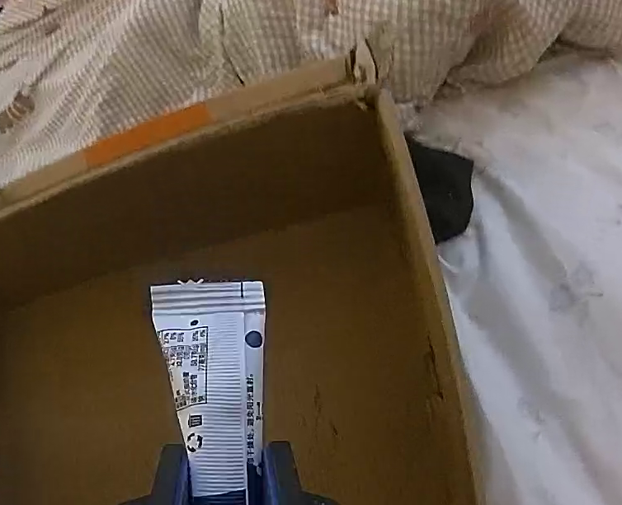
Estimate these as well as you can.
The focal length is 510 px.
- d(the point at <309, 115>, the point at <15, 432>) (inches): 10
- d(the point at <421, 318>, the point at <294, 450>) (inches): 3
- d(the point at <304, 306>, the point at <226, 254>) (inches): 2
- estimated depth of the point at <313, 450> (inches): 9
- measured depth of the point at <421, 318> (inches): 9
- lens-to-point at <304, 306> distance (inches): 10
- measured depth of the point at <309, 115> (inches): 6
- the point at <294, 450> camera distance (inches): 9
